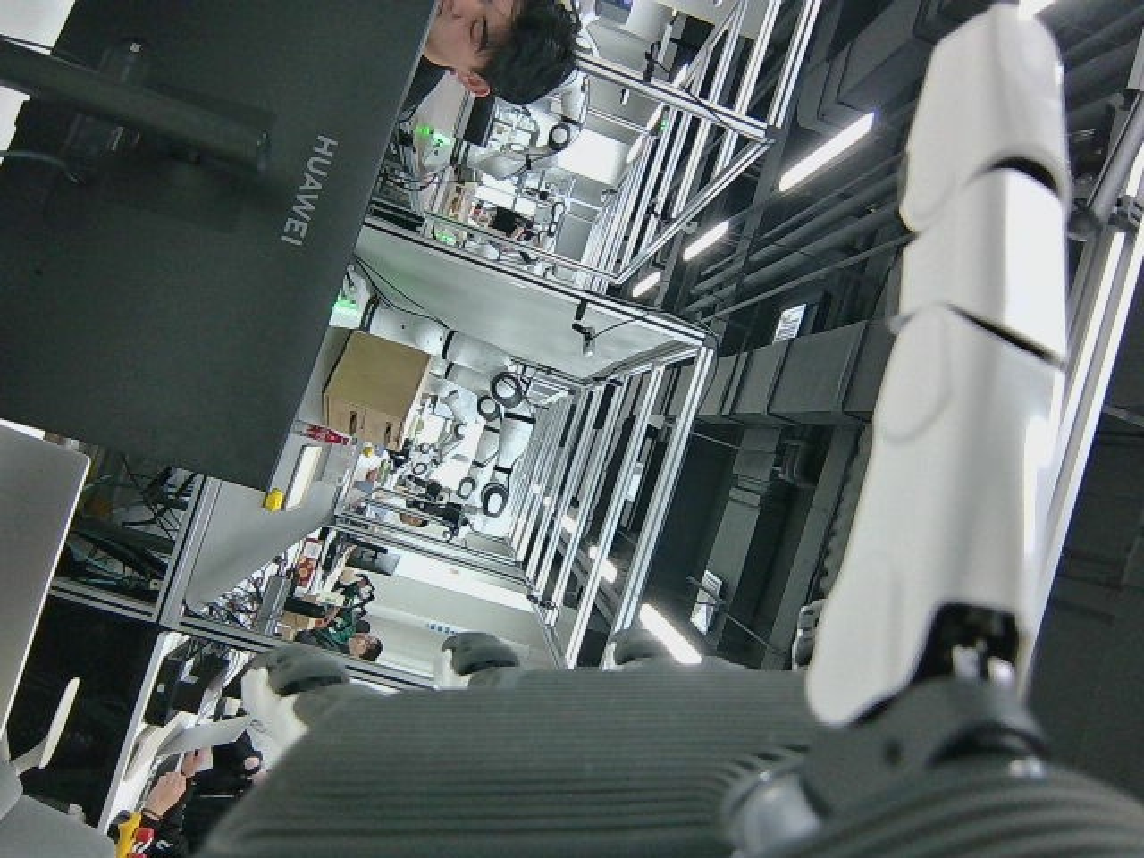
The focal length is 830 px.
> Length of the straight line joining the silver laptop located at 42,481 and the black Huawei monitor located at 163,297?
9.7 inches
